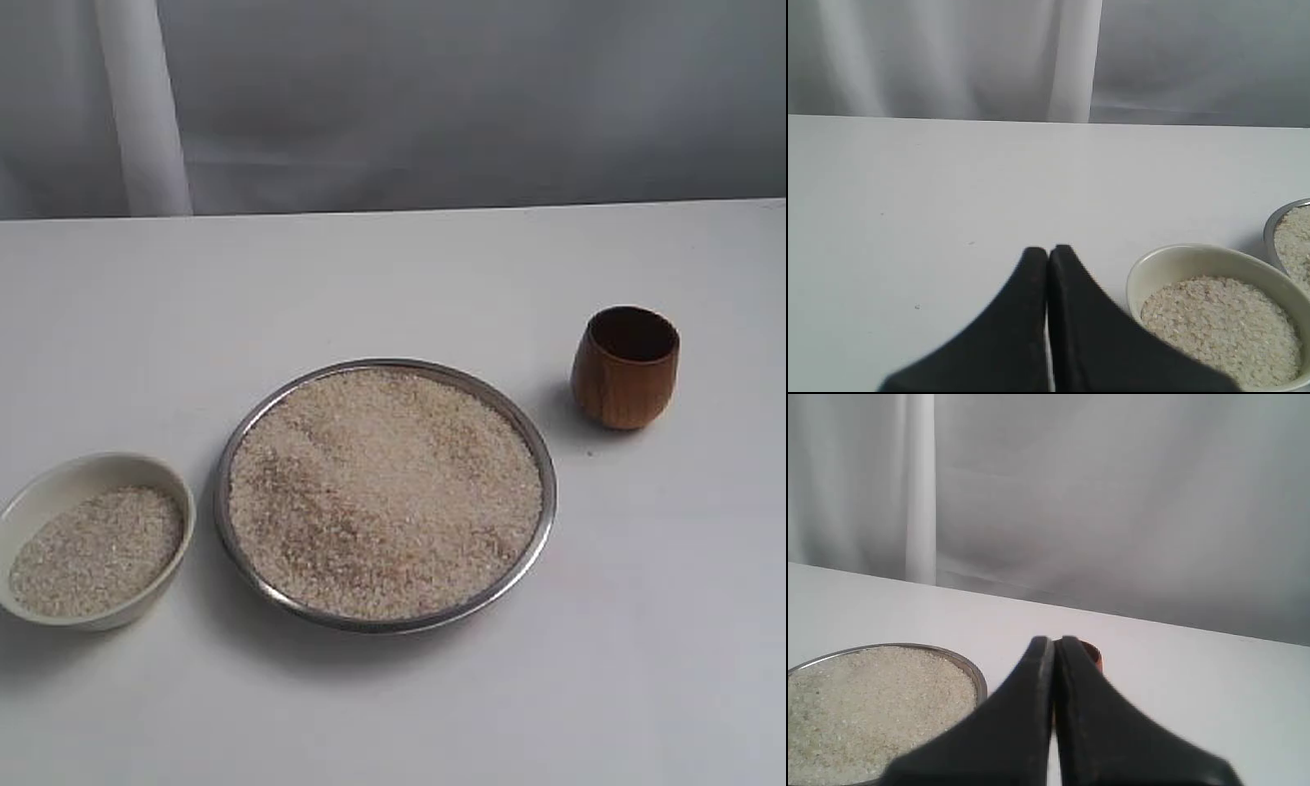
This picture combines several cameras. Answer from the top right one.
**Which one is more in the foreground, the white bowl at pixel (x=1176, y=255) or pixel (x=876, y=177)?**
The white bowl at pixel (x=1176, y=255)

**What is the depth value of pixel (x=1223, y=232)?**
Approx. 0.438 meters

**Estimate the depth separation of pixel (x=957, y=43) relative to pixel (x=812, y=174).**
Approx. 0.131 meters

**How far from the camera would you say pixel (x=1265, y=359) is?**
Approx. 0.290 meters

